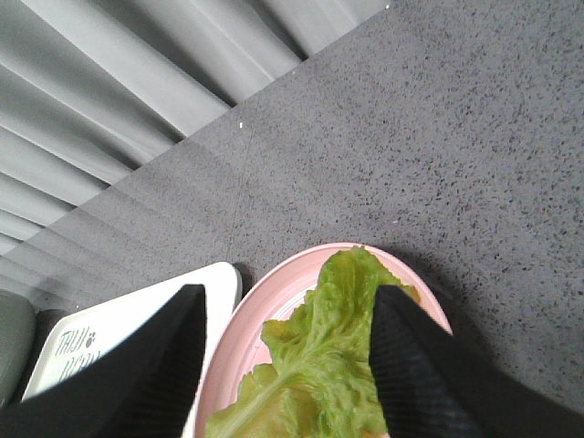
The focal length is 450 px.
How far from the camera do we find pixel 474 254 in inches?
10.56

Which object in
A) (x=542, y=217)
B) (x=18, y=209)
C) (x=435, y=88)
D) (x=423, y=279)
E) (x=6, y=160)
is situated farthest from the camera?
(x=18, y=209)

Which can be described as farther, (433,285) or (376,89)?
(376,89)

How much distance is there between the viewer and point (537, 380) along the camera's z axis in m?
0.215

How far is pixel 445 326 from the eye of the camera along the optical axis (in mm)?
224

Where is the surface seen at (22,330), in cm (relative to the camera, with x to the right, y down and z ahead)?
(-37.3, 17.2, 62.9)

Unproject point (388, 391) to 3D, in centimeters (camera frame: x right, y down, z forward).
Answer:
(2.2, 4.3, 10.5)

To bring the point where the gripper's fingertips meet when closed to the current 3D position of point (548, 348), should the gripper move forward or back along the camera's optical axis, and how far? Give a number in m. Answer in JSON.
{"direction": "forward", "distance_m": 0.099}

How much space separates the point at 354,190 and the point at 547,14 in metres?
0.194

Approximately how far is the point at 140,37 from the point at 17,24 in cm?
15.8

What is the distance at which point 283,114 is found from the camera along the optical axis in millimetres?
537

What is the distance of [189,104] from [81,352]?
1.156ft

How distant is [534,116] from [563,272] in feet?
0.378

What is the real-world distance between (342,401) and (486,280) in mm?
105

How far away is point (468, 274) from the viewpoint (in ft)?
0.865

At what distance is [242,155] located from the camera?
553mm

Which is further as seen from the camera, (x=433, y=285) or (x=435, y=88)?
(x=435, y=88)

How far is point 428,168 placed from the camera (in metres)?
0.332

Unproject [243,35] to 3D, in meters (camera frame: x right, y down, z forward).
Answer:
(-0.059, -0.206, 0.544)

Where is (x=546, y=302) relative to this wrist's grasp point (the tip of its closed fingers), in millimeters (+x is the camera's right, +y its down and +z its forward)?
(128, 19, 110)

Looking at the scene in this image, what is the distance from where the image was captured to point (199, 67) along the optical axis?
23.15 inches

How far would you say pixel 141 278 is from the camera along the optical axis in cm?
55.6

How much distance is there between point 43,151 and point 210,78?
36.8 centimetres

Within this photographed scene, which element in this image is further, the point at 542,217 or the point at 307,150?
the point at 307,150

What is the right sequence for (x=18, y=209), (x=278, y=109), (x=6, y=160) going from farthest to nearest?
(x=18, y=209)
(x=6, y=160)
(x=278, y=109)

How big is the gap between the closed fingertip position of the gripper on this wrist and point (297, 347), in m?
0.189

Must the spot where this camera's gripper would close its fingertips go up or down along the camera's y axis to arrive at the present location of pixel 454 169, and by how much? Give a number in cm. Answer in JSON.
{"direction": "up", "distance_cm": 5.6}
